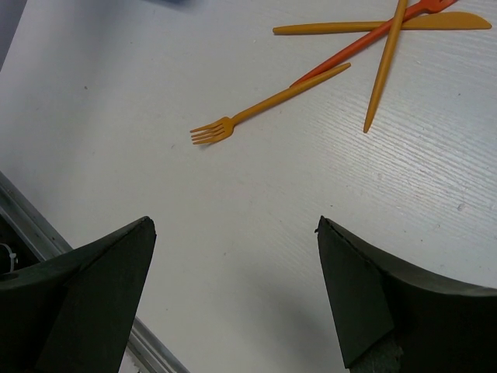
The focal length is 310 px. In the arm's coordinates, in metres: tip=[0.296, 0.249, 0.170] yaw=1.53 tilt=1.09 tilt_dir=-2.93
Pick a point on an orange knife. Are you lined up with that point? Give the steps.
Orange knife: at (342, 27)
Spot straight below the gripper: (313, 230)
Offset right in the picture: about 0.036 m
Offset up in the picture: about 0.192 m
Picture right, in the arm's axes = (cos(yaw), sin(yaw)) = (cos(1.53), sin(1.53)) = (0.041, 0.999)
Picture up, in the arm's axes = (-sin(yaw), cos(yaw)) = (-0.999, 0.041)
Move = offset right * picture right + offset up * picture up = 0.036 * (0.041, 0.999) + 0.192 * (-0.999, 0.041) = (-0.190, 0.044) m
Goal = tip + move = (0.296, 0.249) + (-0.190, 0.044) = (0.106, 0.293) m
Distance to move = sqrt((-0.190)^2 + 0.044^2) = 0.195 m
Lined up (within 0.02 m)? 0.195 >= 0.02, so no
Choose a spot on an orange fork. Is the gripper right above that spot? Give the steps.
Orange fork: at (268, 104)
Spot straight below the gripper: (313, 230)
Offset right in the picture: about -0.040 m
Offset up in the picture: about 0.129 m
Picture right, in the arm's axes = (cos(yaw), sin(yaw)) = (cos(1.53), sin(1.53)) = (0.041, 0.999)
Picture up, in the arm's axes = (-sin(yaw), cos(yaw)) = (-0.999, 0.041)
Move = offset right * picture right + offset up * picture up = -0.040 * (0.041, 0.999) + 0.129 * (-0.999, 0.041) = (-0.131, -0.035) m
Goal = tip + move = (0.296, 0.249) + (-0.131, -0.035) = (0.165, 0.214) m
Distance to move = sqrt((-0.131)^2 + (-0.035)^2) = 0.136 m
Lined up (within 0.02 m)? 0.136 >= 0.02, so no
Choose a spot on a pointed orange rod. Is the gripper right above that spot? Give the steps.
Pointed orange rod: at (378, 85)
Spot straight below the gripper: (313, 230)
Offset right in the picture: about 0.065 m
Offset up in the picture: about 0.128 m
Picture right, in the arm's axes = (cos(yaw), sin(yaw)) = (cos(1.53), sin(1.53)) = (0.041, 0.999)
Picture up, in the arm's axes = (-sin(yaw), cos(yaw)) = (-0.999, 0.041)
Move = offset right * picture right + offset up * picture up = 0.065 * (0.041, 0.999) + 0.128 * (-0.999, 0.041) = (-0.125, 0.070) m
Goal = tip + move = (0.296, 0.249) + (-0.125, 0.070) = (0.171, 0.319) m
Distance to move = sqrt((-0.125)^2 + 0.070^2) = 0.143 m
Lined up (within 0.02 m)? 0.143 >= 0.02, so no
